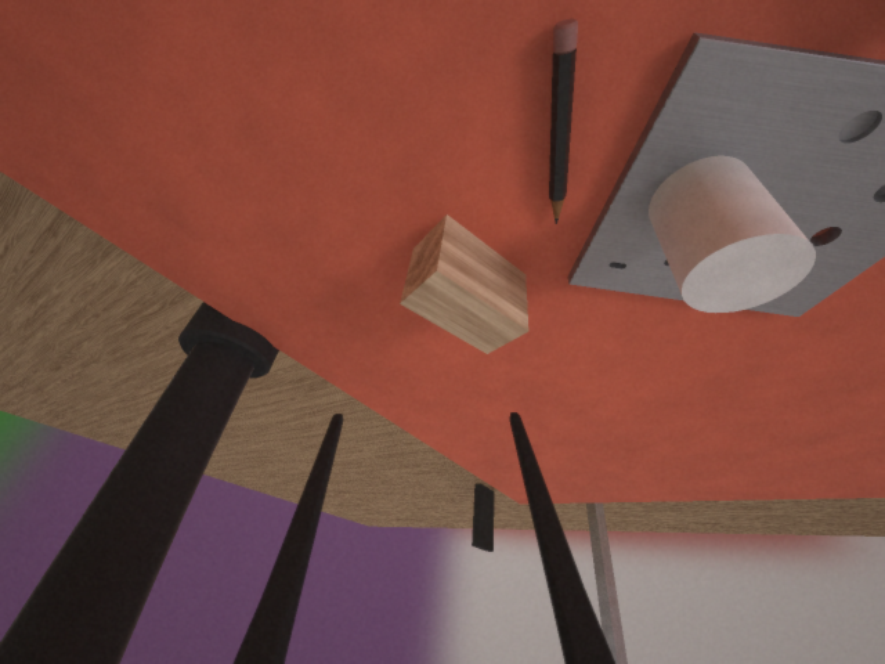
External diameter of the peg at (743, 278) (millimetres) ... 46
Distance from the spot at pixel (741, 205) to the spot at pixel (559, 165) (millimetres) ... 82
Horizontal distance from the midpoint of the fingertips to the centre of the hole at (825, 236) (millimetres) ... 211
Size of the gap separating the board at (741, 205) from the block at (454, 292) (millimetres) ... 30
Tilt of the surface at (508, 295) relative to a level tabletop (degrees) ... 90
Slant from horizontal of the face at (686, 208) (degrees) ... 90
